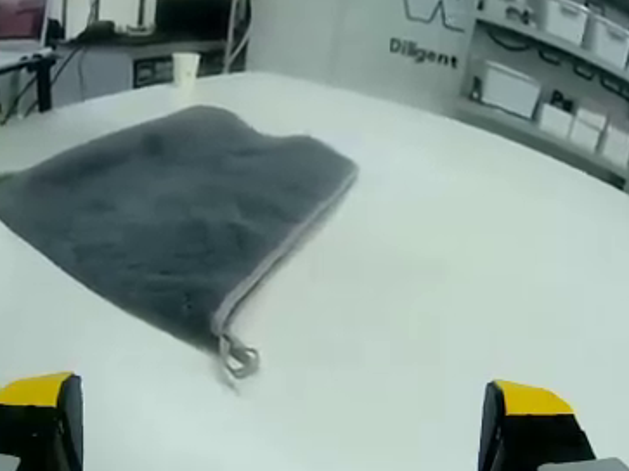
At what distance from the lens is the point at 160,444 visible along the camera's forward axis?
0.507ft

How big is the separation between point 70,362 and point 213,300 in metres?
0.103

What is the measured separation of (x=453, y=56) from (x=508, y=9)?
0.727 m

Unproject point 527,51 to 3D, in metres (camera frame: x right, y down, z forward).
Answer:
(1.565, -1.267, 2.056)

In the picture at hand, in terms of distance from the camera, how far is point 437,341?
0.258m

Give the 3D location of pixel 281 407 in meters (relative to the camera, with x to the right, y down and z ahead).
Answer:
(-0.016, 0.098, 0.192)

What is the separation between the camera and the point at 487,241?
407 millimetres

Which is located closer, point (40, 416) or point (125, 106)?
point (40, 416)

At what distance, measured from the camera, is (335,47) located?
2526 mm

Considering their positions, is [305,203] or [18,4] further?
[18,4]

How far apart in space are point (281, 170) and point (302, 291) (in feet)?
0.632

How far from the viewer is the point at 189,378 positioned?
0.195m

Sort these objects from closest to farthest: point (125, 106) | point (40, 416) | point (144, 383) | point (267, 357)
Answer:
point (40, 416) < point (144, 383) < point (267, 357) < point (125, 106)

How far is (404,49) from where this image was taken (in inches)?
95.50

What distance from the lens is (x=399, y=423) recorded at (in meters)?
0.194

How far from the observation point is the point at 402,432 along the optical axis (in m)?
0.189

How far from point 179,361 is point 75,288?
104 millimetres

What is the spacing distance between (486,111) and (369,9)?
1173 mm

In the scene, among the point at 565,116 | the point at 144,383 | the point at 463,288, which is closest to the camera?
the point at 144,383

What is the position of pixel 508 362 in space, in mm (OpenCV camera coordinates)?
(153, 100, 246)

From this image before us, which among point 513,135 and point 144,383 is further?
point 513,135

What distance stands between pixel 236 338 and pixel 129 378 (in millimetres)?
71

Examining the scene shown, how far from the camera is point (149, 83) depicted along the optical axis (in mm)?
2039
